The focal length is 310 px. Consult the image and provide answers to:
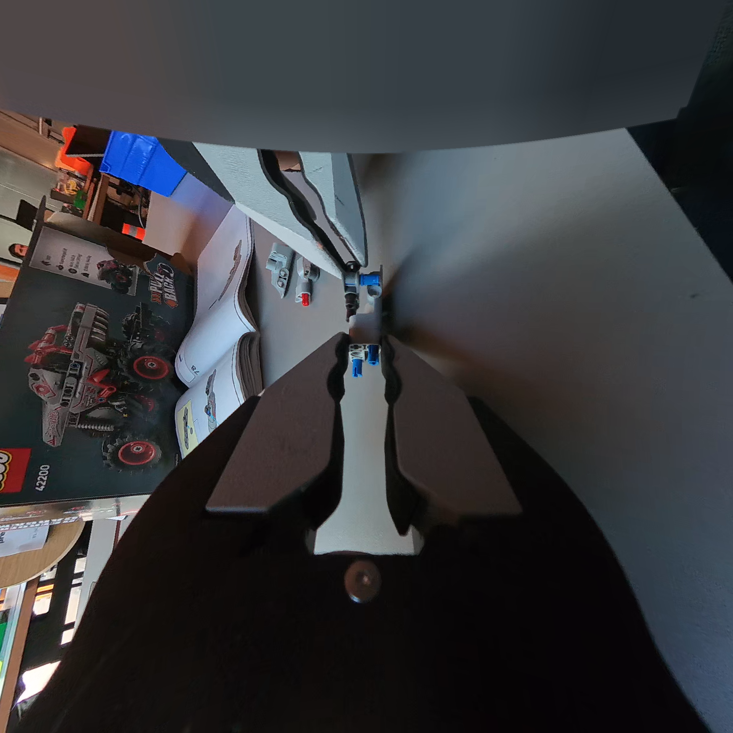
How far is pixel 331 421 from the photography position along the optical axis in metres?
0.086

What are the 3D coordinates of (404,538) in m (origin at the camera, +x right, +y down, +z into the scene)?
(0.016, 0.073, 0.130)

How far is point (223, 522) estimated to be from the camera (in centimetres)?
6.2

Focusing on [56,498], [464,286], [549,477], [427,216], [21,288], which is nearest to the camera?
[549,477]

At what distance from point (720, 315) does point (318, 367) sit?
4.51 inches

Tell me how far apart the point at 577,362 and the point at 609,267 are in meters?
0.032

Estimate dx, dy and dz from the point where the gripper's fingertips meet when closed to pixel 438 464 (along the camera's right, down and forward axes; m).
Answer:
(0.018, 0.038, -0.078)

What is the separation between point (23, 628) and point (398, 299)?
5.993 ft

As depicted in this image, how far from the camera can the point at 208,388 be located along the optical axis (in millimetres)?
249

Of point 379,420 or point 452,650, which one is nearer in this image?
point 452,650

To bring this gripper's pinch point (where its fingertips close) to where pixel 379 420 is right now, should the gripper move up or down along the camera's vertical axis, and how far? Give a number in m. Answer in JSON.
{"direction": "down", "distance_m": 0.041}

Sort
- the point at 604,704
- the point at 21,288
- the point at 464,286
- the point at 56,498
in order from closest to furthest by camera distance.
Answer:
the point at 604,704, the point at 464,286, the point at 56,498, the point at 21,288

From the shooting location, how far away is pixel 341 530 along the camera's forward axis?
0.506 feet

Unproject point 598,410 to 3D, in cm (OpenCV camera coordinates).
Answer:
(7.2, 1.4, 9.5)

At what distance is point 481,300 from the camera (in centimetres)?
12.8

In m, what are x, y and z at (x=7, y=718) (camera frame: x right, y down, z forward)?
(-1.174, 1.152, 1.007)

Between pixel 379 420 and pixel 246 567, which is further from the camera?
pixel 379 420

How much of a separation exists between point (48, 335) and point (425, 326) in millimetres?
315

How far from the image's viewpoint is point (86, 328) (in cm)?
28.0

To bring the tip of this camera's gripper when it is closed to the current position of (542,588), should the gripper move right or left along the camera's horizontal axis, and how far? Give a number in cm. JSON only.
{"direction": "right", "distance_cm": 3.0}

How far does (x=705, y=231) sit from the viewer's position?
88 millimetres

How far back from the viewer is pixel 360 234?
0.472 ft

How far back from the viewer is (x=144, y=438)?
0.895ft

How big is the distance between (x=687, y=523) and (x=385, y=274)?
0.478 ft

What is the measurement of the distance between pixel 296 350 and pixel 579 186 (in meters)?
0.169

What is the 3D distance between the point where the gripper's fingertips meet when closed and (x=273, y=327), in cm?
11.3
